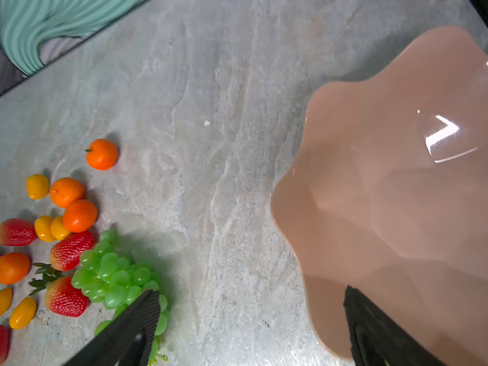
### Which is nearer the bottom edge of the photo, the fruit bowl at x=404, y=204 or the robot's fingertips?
the robot's fingertips

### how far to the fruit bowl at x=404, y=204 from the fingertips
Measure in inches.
7.6 inches

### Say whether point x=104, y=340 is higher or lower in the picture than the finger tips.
lower

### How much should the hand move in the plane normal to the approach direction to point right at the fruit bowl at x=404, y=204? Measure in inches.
right 6.1 inches; down 0.9 inches

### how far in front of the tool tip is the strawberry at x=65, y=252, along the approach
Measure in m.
0.146 metres

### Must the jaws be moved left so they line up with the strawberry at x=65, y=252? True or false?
true

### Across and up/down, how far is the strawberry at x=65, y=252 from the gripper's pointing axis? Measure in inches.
left 9.7 inches; down 4.5 inches

